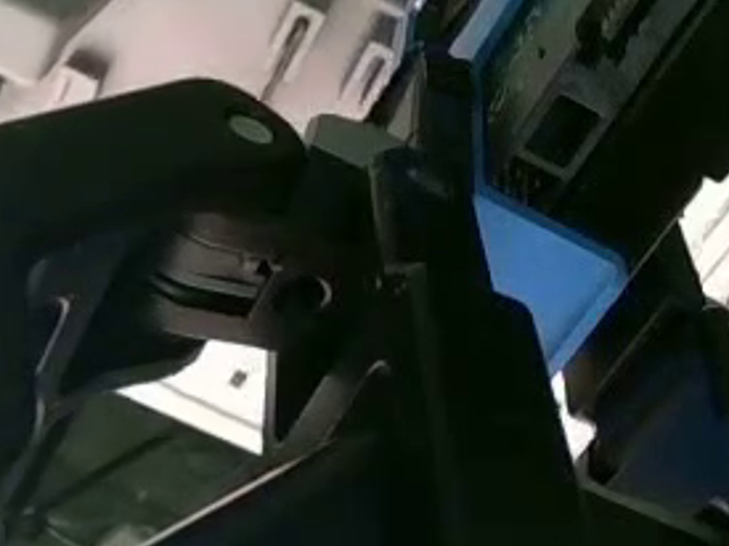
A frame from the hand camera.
* **distance from camera to the point at 75,536:** 73 inches.
* **farther from viewpoint the point at 139,512 vs the point at 624,41:** The point at 139,512.
* **the point at 489,83 depth:** 6 inches.
* **camera-to-point at 377,433 distance:** 3 inches.
